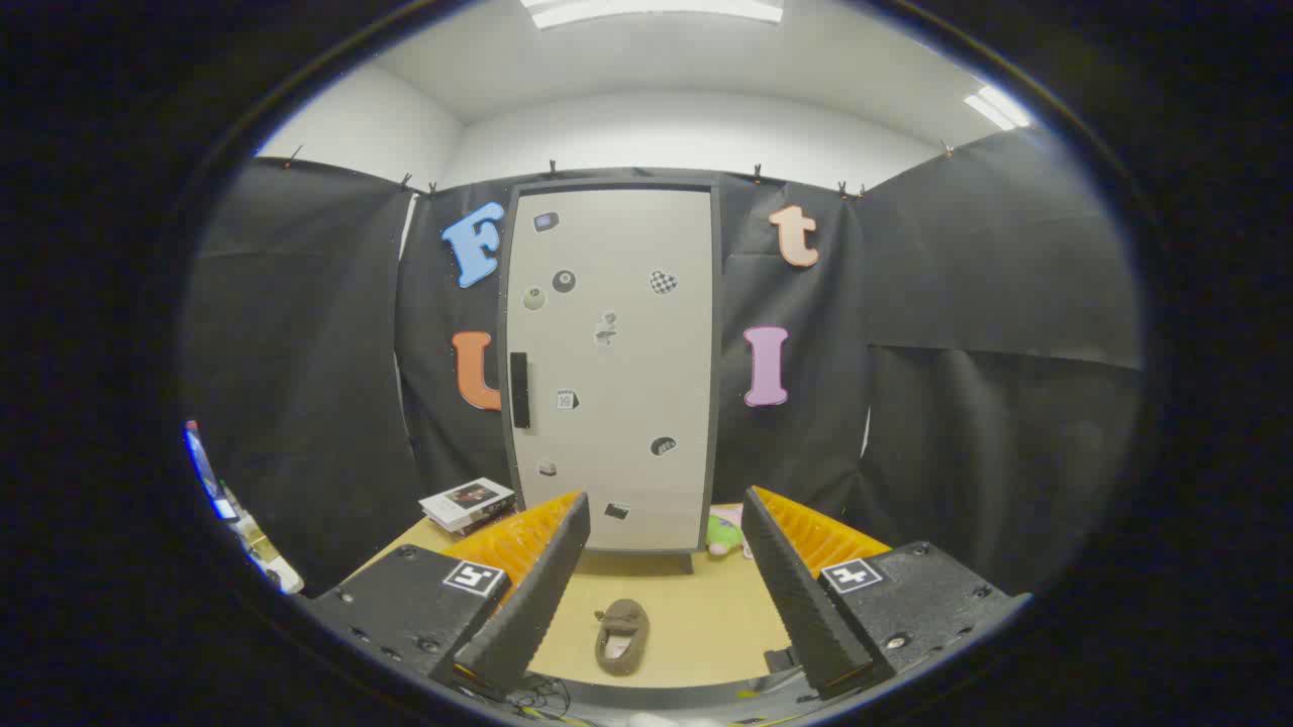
If the fingers spread to 70cm, is the shoe cabinet near column 611, row 369 narrow enough for them? Reply YES or NO. -> YES
what move in the camera's directions, left/right, up/down and forward/back, gets the slim black vertical handle near column 519, row 390 to where the shoe cabinet near column 611, row 369 is? Measure in centimetres. Count left and up and forward as positive. -> [-16.1, 4.2, 0.8]
